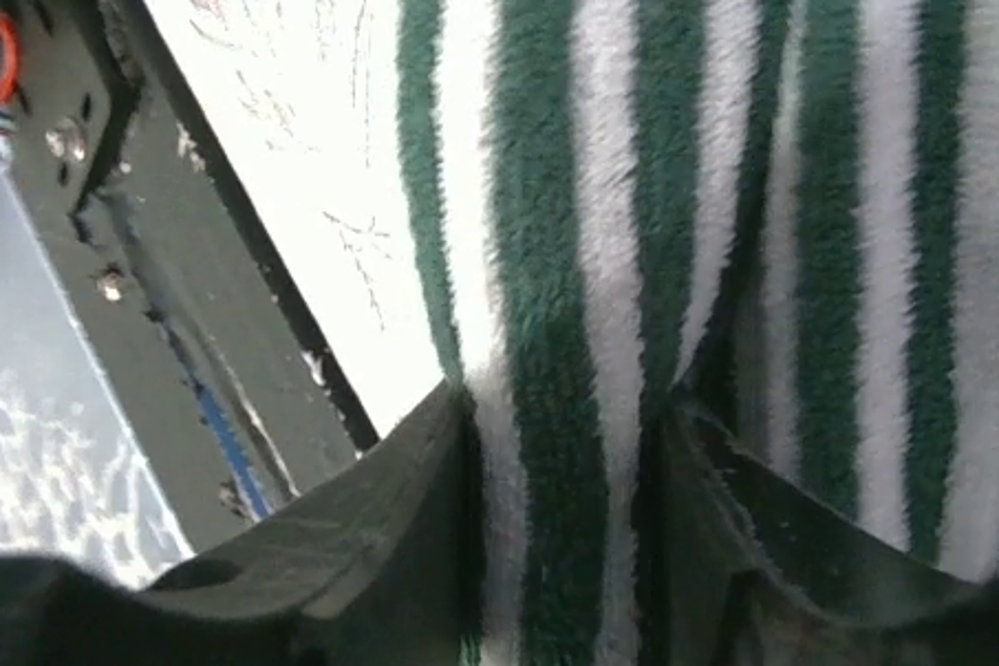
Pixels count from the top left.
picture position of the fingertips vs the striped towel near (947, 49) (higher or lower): Lower.
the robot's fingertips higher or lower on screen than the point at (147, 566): Higher.
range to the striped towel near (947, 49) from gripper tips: 2.9 inches.
